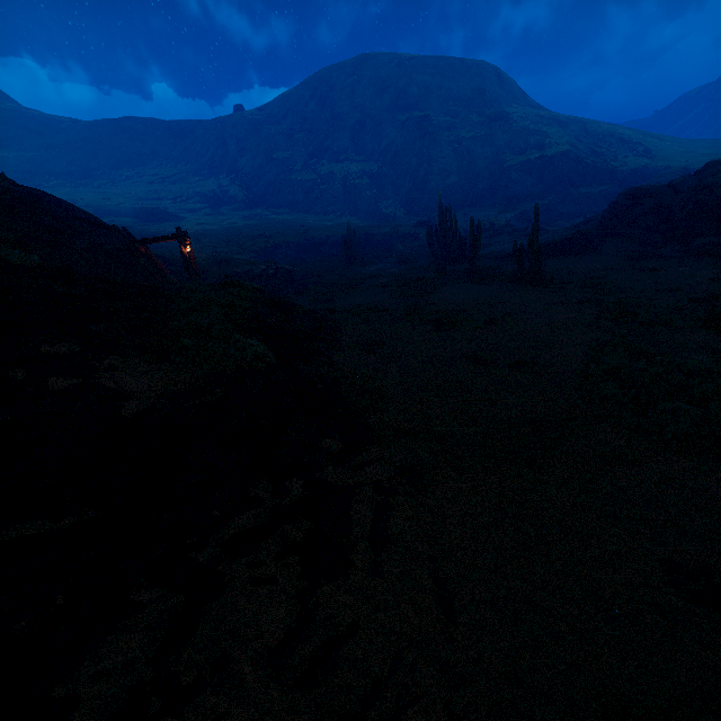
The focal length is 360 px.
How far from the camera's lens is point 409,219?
57.0 metres

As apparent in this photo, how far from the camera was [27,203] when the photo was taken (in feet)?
41.5

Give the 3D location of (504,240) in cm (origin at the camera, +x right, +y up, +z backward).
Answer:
(1499, 1252, -3762)

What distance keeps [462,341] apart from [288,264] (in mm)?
28027

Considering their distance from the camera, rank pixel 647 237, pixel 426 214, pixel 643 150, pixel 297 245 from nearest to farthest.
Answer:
pixel 647 237, pixel 297 245, pixel 426 214, pixel 643 150

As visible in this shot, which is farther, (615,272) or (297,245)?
(297,245)

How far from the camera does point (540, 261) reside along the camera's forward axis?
63.6ft

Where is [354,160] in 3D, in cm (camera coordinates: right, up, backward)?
(-131, 4219, -7606)

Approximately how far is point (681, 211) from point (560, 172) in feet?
122

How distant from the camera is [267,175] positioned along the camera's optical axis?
253 ft

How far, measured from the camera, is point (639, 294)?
1466 centimetres

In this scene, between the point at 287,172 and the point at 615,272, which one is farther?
the point at 287,172

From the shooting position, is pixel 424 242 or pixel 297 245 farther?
pixel 424 242

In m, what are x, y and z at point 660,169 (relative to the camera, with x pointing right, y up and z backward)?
(45.26, 28.79, -54.34)

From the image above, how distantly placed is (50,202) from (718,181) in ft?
118

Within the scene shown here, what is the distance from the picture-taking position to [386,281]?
25922mm

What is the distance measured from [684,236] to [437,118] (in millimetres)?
64976

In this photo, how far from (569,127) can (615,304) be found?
77.1 meters

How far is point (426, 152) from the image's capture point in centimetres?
6450

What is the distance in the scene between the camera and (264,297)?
502 inches

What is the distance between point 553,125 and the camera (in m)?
69.4

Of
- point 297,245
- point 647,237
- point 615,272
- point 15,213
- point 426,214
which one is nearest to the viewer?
point 15,213

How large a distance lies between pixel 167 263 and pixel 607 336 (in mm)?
25869
